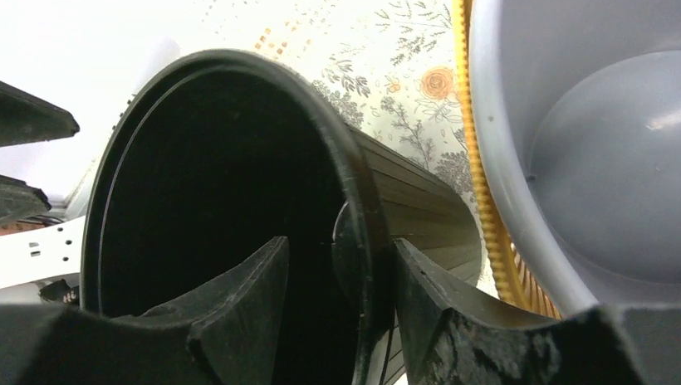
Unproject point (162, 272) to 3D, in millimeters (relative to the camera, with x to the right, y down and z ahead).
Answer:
(-137, 62, 273)

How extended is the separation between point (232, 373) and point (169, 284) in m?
0.23

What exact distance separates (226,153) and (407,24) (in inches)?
11.80

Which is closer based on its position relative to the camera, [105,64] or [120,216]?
[120,216]

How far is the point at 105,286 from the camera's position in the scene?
0.810 feet

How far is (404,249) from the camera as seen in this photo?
0.12m

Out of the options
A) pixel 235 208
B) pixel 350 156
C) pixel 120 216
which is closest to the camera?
pixel 350 156

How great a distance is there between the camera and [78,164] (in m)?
0.68

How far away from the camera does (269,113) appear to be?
23.2 centimetres

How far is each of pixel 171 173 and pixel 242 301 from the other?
0.21 meters

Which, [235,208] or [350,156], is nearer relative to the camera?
[350,156]

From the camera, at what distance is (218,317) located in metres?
0.07

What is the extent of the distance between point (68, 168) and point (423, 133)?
665 mm

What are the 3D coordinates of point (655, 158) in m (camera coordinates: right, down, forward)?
(0.266, -0.028, 0.300)

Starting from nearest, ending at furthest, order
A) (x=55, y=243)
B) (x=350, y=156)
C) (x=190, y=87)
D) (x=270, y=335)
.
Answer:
(x=270, y=335), (x=350, y=156), (x=190, y=87), (x=55, y=243)

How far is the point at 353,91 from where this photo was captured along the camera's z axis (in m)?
0.46

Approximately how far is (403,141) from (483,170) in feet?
1.07

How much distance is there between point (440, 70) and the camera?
418mm

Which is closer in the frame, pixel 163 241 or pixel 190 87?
pixel 190 87

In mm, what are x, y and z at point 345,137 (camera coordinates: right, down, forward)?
(2, -22, 142)

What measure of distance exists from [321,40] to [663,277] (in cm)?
44.7

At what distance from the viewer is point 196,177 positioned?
0.27 metres

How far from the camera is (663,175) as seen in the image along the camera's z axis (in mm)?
297
